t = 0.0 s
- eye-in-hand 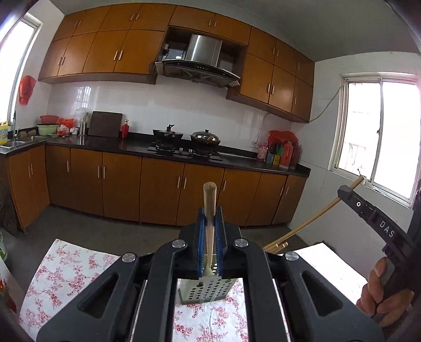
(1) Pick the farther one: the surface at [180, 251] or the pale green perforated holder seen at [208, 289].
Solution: pale green perforated holder seen at [208, 289]
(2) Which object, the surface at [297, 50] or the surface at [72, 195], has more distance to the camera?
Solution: surface at [297, 50]
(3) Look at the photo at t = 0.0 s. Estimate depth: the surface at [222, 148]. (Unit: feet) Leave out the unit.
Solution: 6.6
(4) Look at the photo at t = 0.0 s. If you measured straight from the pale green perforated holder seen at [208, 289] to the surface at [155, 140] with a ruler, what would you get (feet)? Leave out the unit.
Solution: 5.5
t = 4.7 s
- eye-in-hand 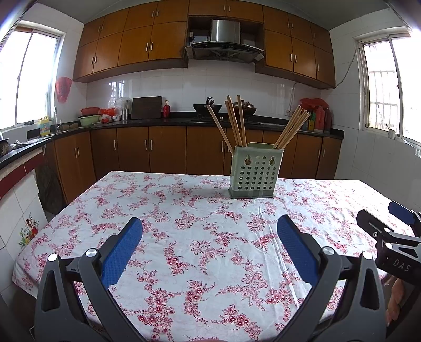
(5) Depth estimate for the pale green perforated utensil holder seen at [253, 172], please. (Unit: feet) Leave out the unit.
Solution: 1.3
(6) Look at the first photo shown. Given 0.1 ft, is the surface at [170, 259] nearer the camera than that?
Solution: Nope.
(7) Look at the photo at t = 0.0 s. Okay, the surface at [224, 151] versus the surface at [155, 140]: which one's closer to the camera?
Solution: surface at [155, 140]
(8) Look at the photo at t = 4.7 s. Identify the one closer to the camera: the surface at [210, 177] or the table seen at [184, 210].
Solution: table seen at [184, 210]
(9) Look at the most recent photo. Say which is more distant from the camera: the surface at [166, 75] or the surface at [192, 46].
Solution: surface at [166, 75]
